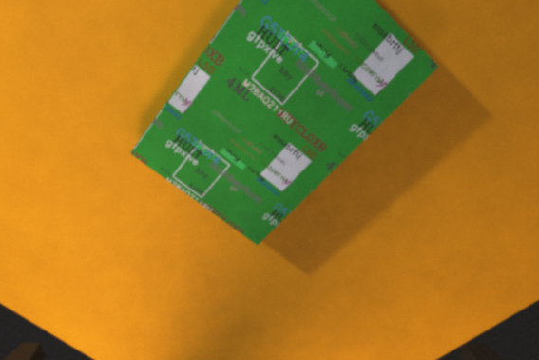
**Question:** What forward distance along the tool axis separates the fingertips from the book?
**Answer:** 24.2 cm.

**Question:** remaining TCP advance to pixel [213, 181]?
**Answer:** 24.3 cm.

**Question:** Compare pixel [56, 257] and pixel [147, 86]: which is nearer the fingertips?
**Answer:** Pixel [147, 86].

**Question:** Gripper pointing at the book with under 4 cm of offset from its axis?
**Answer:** Yes.

